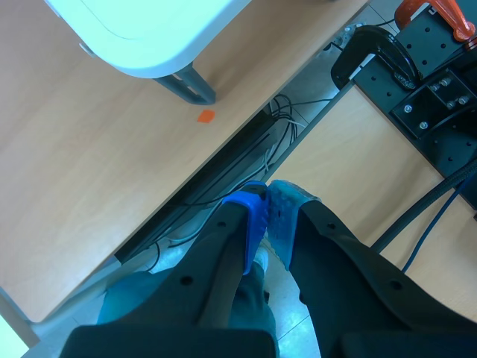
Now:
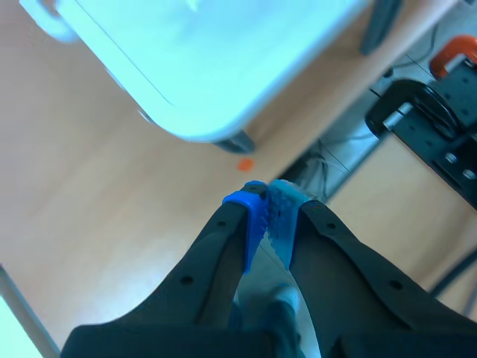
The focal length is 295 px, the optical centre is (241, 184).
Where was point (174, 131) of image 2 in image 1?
[114, 62]
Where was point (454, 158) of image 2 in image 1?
[410, 109]
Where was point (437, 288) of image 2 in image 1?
[388, 234]
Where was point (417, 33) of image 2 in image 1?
out of view
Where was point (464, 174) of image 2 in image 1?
[420, 125]
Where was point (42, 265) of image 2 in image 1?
out of view
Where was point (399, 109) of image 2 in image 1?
[363, 61]
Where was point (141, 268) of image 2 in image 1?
[101, 224]
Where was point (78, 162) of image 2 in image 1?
[27, 114]
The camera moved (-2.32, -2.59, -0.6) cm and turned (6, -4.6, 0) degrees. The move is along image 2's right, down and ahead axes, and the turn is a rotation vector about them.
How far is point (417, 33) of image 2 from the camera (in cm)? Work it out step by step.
Match in image 1: out of view, so can't triangulate
Estimated depth ~ 42.2 cm
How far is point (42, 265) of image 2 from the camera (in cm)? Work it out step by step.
Match in image 1: out of view, so can't triangulate
Estimated depth ~ 54.3 cm
